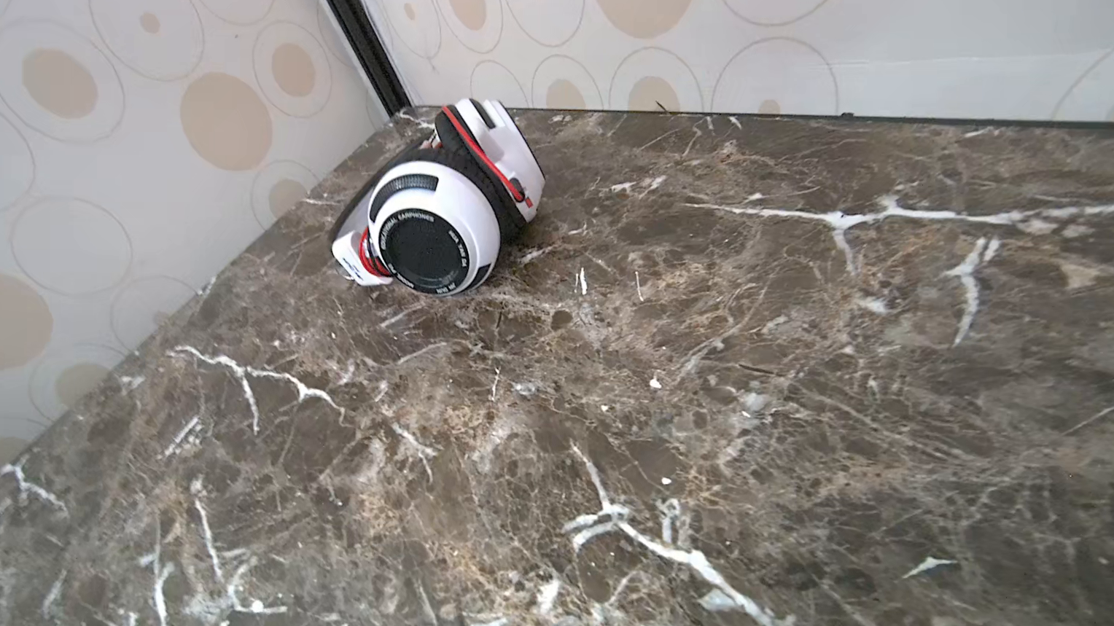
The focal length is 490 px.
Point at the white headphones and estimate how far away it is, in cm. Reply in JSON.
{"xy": [451, 198], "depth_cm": 32.5}
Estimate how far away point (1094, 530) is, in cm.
17.4
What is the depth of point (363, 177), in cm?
61.1
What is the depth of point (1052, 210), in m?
0.248
